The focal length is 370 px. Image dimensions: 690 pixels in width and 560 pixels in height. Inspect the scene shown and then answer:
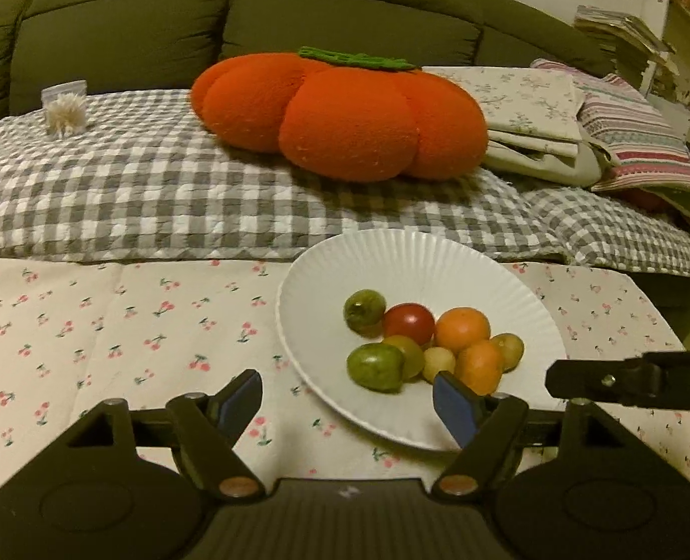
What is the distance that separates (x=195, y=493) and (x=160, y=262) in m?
0.287

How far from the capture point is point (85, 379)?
0.665 ft

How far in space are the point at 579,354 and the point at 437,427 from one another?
0.198 m

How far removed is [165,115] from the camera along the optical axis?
485 mm

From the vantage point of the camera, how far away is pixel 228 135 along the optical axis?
330mm

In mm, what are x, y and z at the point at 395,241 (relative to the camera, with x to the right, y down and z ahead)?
(44, -34, 326)

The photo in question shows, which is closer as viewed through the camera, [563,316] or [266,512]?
[266,512]

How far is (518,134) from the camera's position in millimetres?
519

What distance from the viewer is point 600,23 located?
767mm

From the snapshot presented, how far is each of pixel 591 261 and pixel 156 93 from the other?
0.774m

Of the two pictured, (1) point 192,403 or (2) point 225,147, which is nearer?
(1) point 192,403

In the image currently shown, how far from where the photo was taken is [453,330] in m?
0.252

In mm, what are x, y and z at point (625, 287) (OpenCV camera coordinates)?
(361, 7, 383)

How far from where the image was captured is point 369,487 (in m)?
0.059

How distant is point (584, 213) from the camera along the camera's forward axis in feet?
1.533

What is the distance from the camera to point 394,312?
25.8 cm

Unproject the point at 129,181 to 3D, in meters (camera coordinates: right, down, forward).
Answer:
(-0.204, -0.094, 0.303)

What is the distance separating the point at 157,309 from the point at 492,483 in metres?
0.272

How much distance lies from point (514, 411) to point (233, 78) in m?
0.362

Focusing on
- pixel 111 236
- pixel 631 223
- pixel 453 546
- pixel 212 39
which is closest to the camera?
pixel 453 546

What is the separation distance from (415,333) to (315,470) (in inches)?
4.40

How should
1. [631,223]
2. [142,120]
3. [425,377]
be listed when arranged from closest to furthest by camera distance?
1. [425,377]
2. [142,120]
3. [631,223]

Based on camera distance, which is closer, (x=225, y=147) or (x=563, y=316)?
(x=563, y=316)
